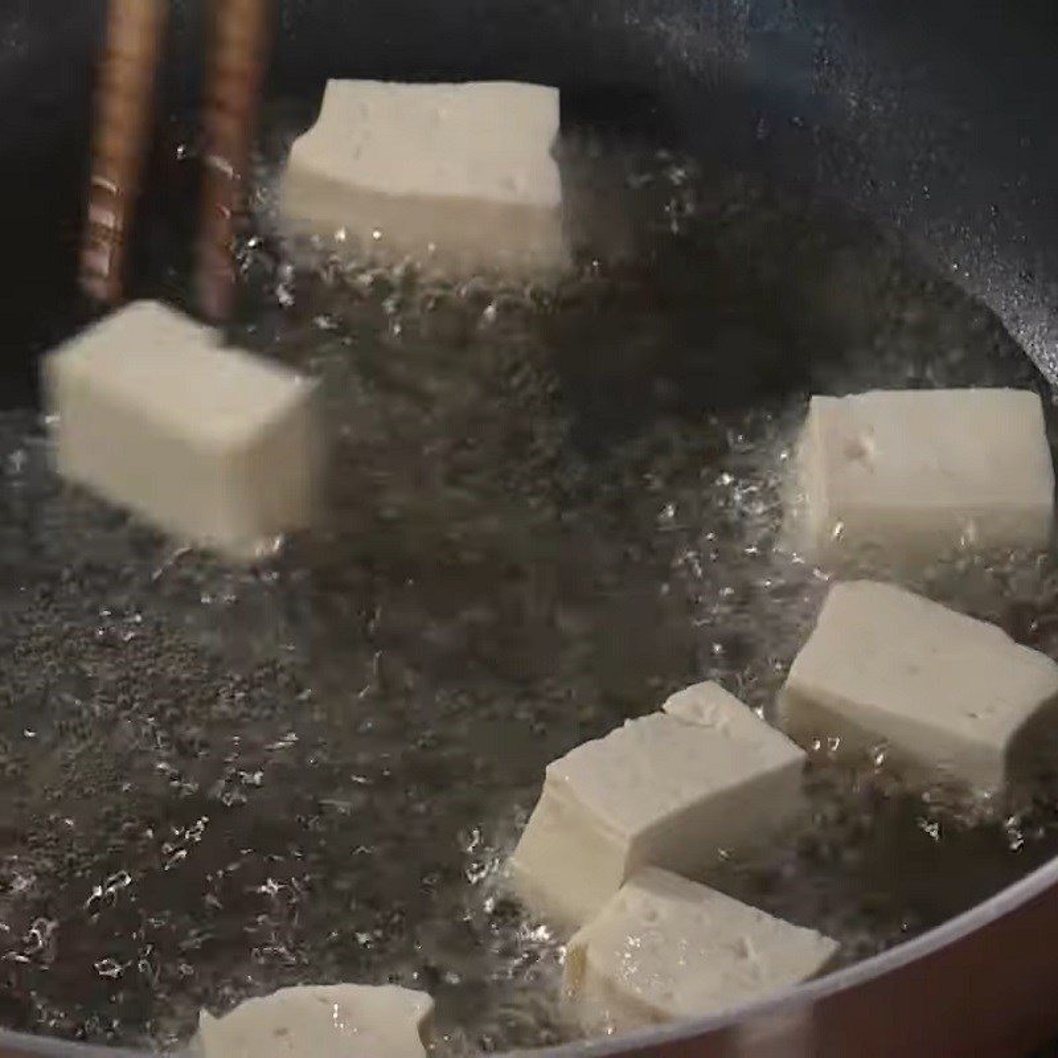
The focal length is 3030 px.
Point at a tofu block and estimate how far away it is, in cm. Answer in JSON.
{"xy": [653, 804], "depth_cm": 38.4}
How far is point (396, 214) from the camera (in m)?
0.475
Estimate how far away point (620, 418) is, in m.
0.451
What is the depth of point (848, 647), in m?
0.409
